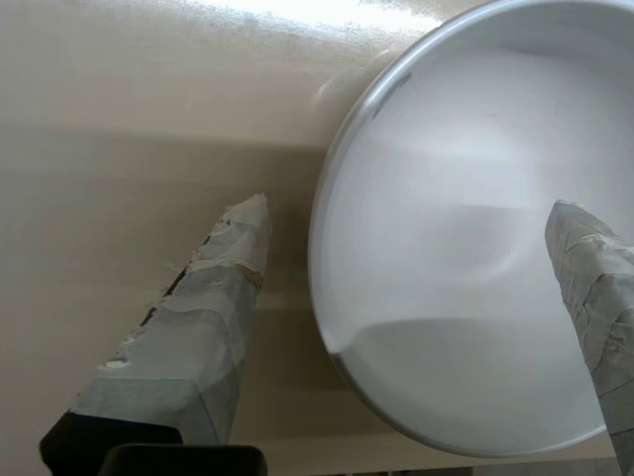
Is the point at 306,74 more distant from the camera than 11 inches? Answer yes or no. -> No
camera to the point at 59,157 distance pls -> Approx. 6.1 inches
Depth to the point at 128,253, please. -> Approx. 6.5 inches
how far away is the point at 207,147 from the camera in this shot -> Approx. 6.2 inches
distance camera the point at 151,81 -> Approx. 6.0 inches
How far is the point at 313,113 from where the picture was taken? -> Approx. 6.3 inches
